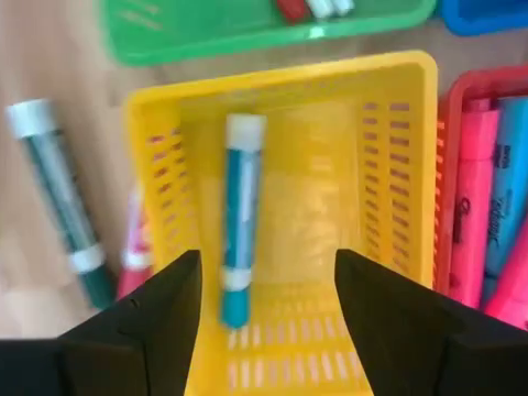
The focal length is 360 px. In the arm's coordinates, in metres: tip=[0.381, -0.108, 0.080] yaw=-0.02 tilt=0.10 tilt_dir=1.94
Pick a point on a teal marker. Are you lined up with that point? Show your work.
Teal marker: at (241, 215)
Going straight down, the gripper lands at: (260, 196)
Gap right in the picture ~ -0.010 m
Gap up in the picture ~ -0.009 m
Picture right, in the arm's axes = (cos(yaw), sin(yaw)) = (cos(-0.02), sin(-0.02)) = (1.000, -0.020)
Picture up, in the arm's axes = (-sin(yaw), cos(yaw)) = (0.020, 1.000)
Move = gap right * picture right + gap up * picture up = -0.010 * (1.000, -0.020) + (-0.009) * (0.020, 1.000) = (-0.010, -0.009) m
Target = tip + move = (0.381, -0.108) + (-0.010, -0.009) = (0.371, -0.117) m
Distance to move = sqrt((-0.010)**2 + (-0.009)**2) = 0.013 m
Lined up (within 0.02 m)? 0.013 < 0.02, so yes
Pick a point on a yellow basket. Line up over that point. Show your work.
Yellow basket: at (398, 165)
Going straight down, the gripper lands at: (260, 196)
Gap right in the picture ~ 0.058 m
Gap up in the picture ~ 0.020 m
Picture right, in the arm's axes = (cos(yaw), sin(yaw)) = (cos(-0.02), sin(-0.02)) = (1.000, -0.020)
Picture up, in the arm's axes = (-sin(yaw), cos(yaw)) = (0.020, 1.000)
Move = gap right * picture right + gap up * picture up = 0.058 * (1.000, -0.020) + 0.020 * (0.020, 1.000) = (0.058, 0.019) m
Target = tip + move = (0.381, -0.108) + (0.058, 0.019) = (0.439, -0.089) m
Distance to move = sqrt(0.058**2 + 0.019**2) = 0.061 m
Lined up to begin with (within 0.02 m)? 0.061 >= 0.02, so no
